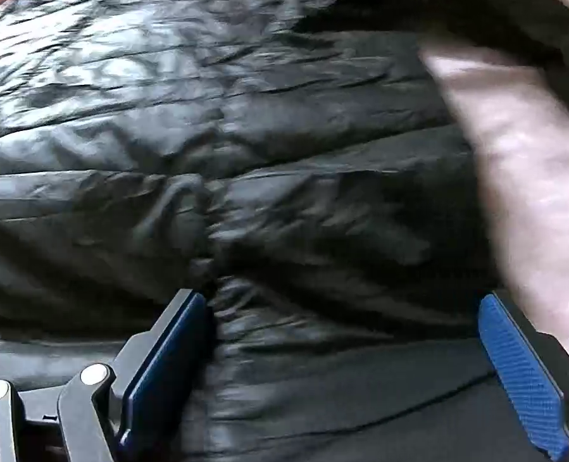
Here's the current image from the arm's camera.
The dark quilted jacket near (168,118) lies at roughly 17.1 centimetres from the camera.
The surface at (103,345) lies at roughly 12.4 centimetres from the camera.
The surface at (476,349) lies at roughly 10.8 centimetres from the camera.
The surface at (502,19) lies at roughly 20.2 centimetres from the camera.
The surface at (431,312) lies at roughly 11.6 centimetres from the camera.
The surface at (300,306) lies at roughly 12.1 centimetres from the camera.
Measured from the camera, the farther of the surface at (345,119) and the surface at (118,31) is the surface at (118,31).
